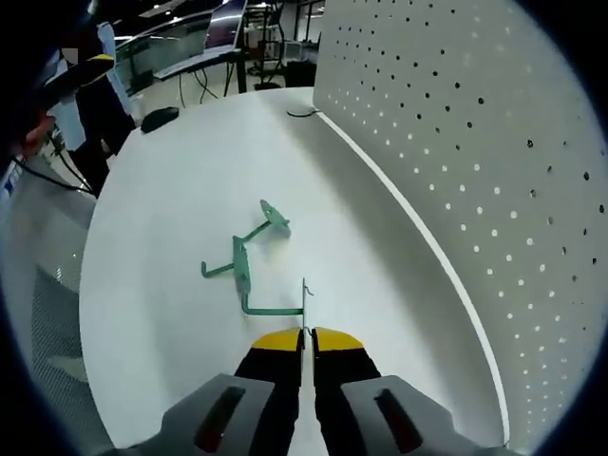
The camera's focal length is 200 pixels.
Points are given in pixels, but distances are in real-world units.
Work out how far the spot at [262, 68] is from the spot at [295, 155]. roughly 163.4 in
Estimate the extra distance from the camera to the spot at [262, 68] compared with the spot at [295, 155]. Roughly 102.0 in farther from the camera.
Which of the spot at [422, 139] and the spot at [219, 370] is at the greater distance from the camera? The spot at [422, 139] is deeper.
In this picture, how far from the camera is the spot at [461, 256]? Depth: 6.1 in.
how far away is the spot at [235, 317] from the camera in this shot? Depth: 5.5 in.
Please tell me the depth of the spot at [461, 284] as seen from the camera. Around 6.5 in.
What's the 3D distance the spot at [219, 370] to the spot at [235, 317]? Looks like 1.8 in.
